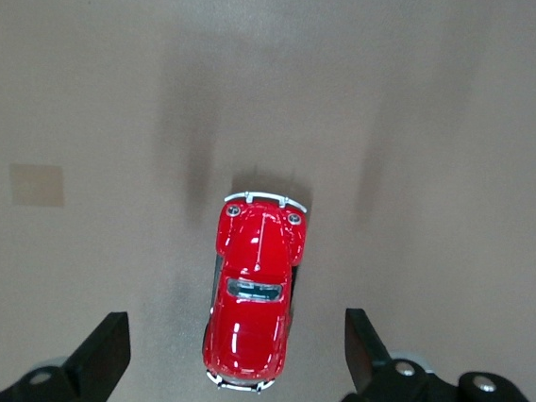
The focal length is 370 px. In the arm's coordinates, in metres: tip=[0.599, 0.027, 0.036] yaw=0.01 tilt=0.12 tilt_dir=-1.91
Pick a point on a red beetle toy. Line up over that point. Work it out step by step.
Red beetle toy: at (253, 293)
Spot straight below the gripper: (242, 301)
Offset right in the picture ≈ 0.005 m
Offset up in the picture ≈ 0.003 m
Picture right, in the arm's axes = (cos(yaw), sin(yaw)) = (cos(0.01), sin(0.01)) = (1.000, 0.010)
Picture up, in the arm's axes = (-sin(yaw), cos(yaw)) = (-0.010, 1.000)
Move = offset right × picture right + offset up × picture up = 0.005 × (1.000, 0.010) + 0.003 × (-0.010, 1.000) = (0.005, 0.003) m
Goal = tip + move = (0.599, 0.027) + (0.005, 0.003) = (0.604, 0.030) m
Distance to move = √(0.005² + 0.003²) = 0.006 m
Lined up before the move (within 0.02 m)? 0.006 < 0.02, so yes
